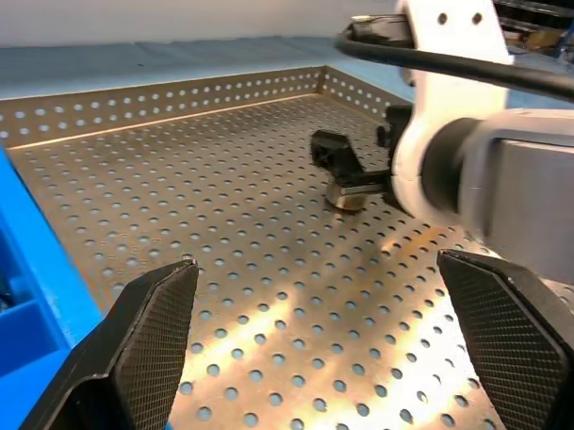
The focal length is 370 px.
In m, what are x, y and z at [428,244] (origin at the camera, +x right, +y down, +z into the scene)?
(0.108, 0.023, 0.284)

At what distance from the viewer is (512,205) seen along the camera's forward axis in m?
0.135

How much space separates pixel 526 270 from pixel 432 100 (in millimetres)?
117

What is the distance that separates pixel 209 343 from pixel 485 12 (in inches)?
8.17

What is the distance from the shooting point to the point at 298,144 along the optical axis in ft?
1.215

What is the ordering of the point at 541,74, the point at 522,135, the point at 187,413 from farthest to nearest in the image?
the point at 187,413 > the point at 522,135 > the point at 541,74

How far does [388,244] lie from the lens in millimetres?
274

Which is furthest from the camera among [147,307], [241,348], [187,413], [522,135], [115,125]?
[115,125]

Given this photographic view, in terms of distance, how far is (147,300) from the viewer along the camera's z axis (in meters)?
0.076

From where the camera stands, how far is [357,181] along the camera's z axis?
27.0 cm

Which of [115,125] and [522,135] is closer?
[522,135]

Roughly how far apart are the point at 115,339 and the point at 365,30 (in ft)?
0.556

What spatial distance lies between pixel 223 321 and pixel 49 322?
3.25 inches

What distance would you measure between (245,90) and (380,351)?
0.332 m

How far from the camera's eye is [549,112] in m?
0.130

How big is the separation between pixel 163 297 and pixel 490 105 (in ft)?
0.576

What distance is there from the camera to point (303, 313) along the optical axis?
214 millimetres

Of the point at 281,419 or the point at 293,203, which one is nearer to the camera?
the point at 281,419

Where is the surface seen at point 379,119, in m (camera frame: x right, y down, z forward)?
(0.113, -0.117, 0.455)

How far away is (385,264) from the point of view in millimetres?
257

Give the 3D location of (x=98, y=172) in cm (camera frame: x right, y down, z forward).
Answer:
(-14.5, -3.3, 28.3)

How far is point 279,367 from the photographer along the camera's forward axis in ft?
0.600

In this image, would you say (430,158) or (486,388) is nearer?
(486,388)
